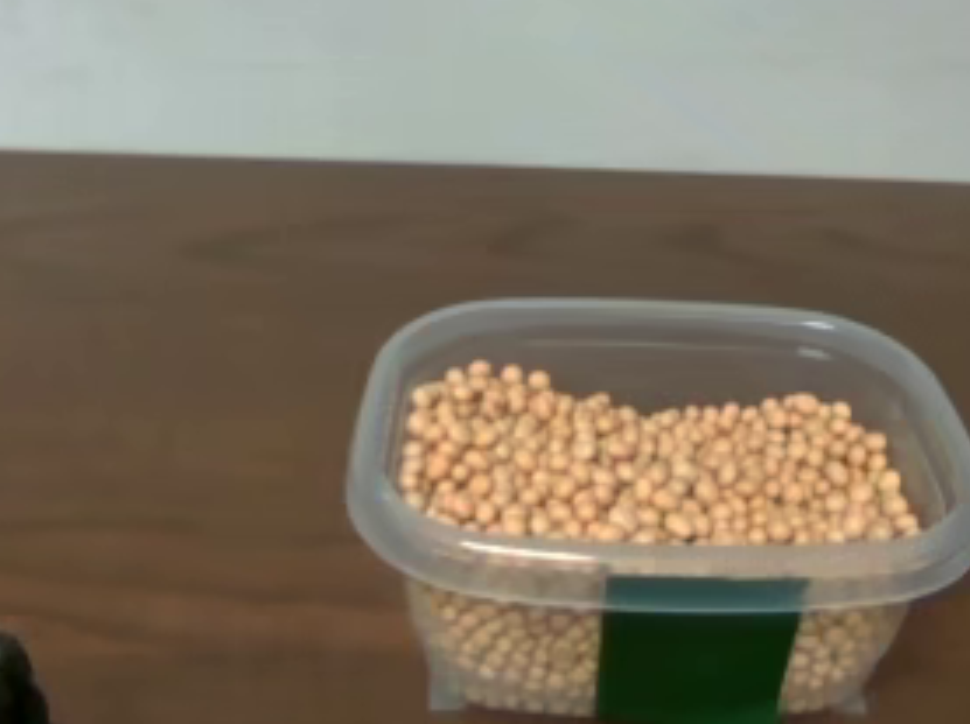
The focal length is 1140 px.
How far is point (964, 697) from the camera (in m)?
0.32
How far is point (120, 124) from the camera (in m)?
0.60
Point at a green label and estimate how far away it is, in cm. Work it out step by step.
Position in the image: (688, 662)
Opposite edges: (604, 647), (785, 665)
Size in the image = √((785 - 604)² + (665 - 647)²) = 182 px
Real size ≈ 4.5 cm
Depth = focal length · real size / size in the image = 1140 · 4.5 / 182 = 28.2 cm
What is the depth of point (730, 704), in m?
0.29
